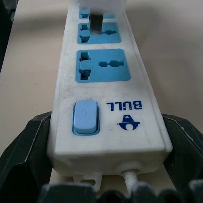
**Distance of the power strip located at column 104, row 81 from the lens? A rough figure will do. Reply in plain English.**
That's 4in.

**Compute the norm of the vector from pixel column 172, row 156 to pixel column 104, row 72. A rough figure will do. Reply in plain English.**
It comes to 2in.

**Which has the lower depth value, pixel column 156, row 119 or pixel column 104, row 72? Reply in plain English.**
Pixel column 156, row 119, I think.

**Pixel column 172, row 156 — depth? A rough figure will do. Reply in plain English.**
3in.

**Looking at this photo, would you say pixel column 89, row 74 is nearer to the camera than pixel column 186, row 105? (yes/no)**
Yes.

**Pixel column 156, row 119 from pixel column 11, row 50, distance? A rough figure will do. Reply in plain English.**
~8in

